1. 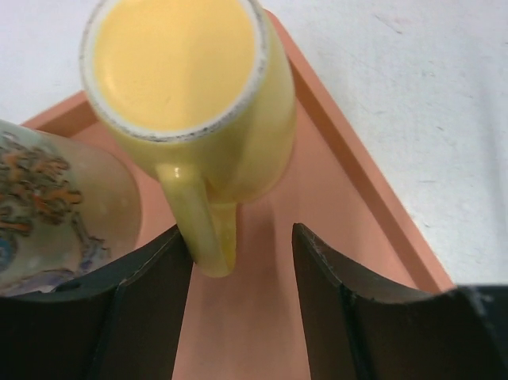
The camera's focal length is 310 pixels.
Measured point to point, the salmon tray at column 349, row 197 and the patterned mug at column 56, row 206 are 14.5cm apart.
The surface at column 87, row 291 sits 6.9cm from the camera.
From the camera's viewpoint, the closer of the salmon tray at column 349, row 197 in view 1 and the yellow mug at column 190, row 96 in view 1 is the yellow mug.
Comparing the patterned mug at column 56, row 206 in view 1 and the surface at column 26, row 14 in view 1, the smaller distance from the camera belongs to the patterned mug at column 56, row 206 in view 1.
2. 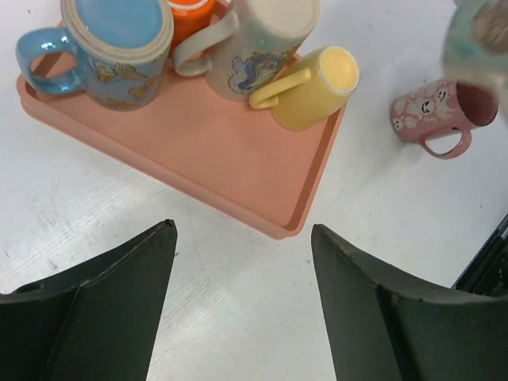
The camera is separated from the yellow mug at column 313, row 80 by 32.9cm.
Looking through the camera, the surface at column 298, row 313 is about 42.4cm away.
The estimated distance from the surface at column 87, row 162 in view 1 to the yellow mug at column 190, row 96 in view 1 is 9.1cm.
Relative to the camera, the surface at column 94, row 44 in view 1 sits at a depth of 8.3cm.
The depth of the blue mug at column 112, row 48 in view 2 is 23.9cm.
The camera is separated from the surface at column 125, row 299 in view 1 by 7.2cm.
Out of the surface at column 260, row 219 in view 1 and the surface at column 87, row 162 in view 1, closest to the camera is the surface at column 87, row 162 in view 1.
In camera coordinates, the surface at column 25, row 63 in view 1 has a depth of 22.2cm.
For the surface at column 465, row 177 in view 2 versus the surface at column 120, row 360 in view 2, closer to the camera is the surface at column 120, row 360 in view 2.
